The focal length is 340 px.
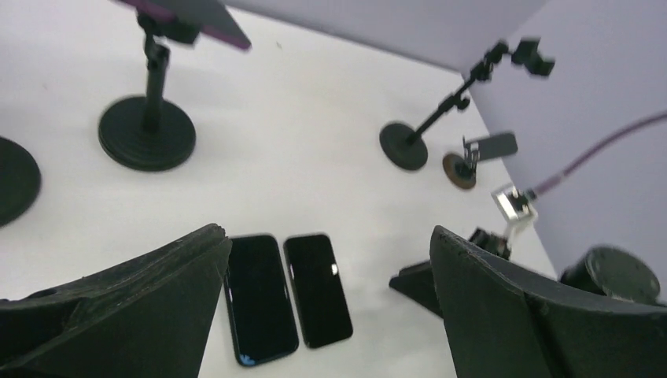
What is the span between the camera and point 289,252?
461 millimetres

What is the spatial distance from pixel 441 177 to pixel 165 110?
52.3cm

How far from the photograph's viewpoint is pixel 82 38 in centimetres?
46.0

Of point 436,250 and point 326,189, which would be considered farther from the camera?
point 326,189

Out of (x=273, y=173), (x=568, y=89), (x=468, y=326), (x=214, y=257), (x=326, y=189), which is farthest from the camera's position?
(x=568, y=89)

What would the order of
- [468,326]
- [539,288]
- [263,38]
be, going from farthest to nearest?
[263,38] → [468,326] → [539,288]

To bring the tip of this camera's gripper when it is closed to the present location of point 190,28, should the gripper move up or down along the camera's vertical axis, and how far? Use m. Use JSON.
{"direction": "up", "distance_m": 0.145}

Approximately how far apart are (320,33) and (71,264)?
0.620m

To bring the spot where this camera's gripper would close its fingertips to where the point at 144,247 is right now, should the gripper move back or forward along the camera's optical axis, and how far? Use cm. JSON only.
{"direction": "forward", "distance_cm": 23.3}

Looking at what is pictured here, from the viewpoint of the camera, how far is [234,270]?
16.17 inches

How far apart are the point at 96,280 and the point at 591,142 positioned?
91.7 centimetres

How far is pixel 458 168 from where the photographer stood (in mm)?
741

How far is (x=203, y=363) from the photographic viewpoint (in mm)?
361

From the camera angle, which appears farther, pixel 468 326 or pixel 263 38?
pixel 263 38

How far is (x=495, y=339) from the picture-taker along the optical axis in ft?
0.279

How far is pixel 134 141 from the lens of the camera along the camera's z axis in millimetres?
417

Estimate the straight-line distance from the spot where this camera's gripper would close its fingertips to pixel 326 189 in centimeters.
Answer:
40.1

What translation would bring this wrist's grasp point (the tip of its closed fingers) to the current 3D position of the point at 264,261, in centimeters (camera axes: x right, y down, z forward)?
(-8.9, 7.1, 28.5)

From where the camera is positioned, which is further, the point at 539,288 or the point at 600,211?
the point at 600,211

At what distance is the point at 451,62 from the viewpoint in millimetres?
955

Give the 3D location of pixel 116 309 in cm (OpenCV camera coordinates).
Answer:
(-5.0, 2.6, 7.6)

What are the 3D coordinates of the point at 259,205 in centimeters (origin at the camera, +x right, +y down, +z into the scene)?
(-11.0, 1.7, 47.9)

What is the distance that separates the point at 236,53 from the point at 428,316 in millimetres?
543

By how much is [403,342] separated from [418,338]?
0.091ft

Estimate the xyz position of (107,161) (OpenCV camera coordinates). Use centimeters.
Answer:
(-27.7, -3.8, 40.5)

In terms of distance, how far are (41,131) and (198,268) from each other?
40.5 centimetres

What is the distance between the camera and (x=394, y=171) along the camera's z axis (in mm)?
651
